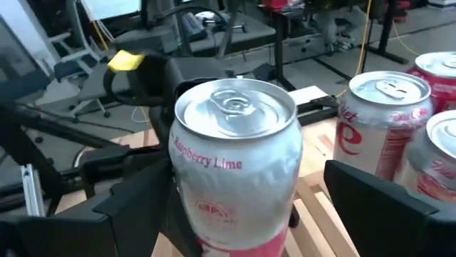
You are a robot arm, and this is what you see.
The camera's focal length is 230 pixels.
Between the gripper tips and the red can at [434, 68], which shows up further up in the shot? the red can at [434, 68]
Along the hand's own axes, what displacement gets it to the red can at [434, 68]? 16.0 cm right, 3.6 cm up, 10.4 cm forward
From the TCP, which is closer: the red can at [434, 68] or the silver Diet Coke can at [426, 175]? the silver Diet Coke can
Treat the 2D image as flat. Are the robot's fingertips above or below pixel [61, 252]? above
